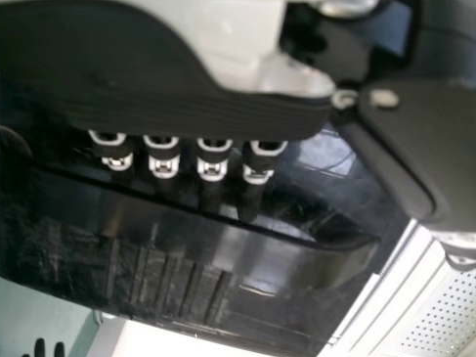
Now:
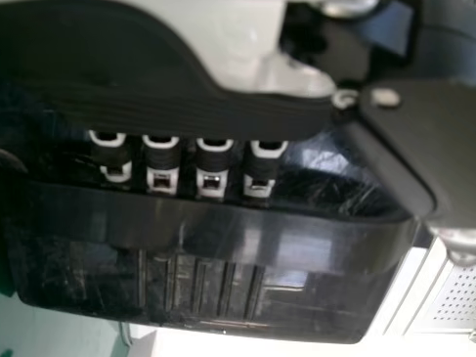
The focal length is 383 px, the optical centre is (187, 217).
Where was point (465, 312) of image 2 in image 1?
[433, 343]
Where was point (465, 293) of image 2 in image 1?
[436, 325]
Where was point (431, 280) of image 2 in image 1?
[403, 306]
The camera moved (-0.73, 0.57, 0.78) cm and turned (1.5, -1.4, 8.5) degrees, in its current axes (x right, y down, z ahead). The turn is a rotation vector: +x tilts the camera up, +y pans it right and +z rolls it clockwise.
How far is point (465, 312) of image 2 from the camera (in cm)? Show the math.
Same point in image 1: (433, 343)
Lens distortion: too large to triangulate
Estimated depth ~ 62.2 cm
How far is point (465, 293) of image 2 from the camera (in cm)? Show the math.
Same point in image 1: (436, 325)
Lens distortion: too large to triangulate
Estimated depth ~ 59.7 cm
